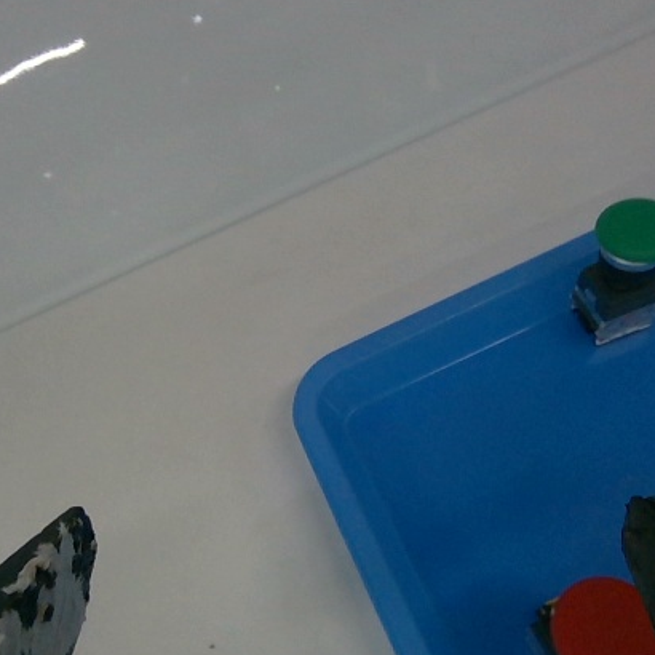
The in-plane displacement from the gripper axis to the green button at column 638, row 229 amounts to 14.7 cm right and 2.1 cm down.
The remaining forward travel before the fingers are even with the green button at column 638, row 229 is 21.8 cm.
